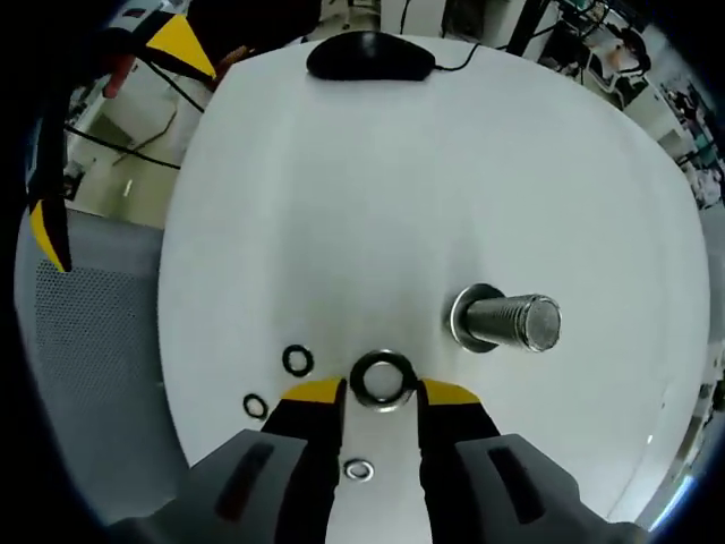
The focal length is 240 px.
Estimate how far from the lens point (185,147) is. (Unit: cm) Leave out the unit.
15.8
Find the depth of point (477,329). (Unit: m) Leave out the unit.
0.099
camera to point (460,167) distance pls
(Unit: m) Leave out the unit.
0.139
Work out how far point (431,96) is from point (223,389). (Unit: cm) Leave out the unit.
26.5
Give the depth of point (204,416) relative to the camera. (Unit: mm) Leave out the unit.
124
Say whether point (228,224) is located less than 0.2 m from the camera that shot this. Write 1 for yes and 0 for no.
1
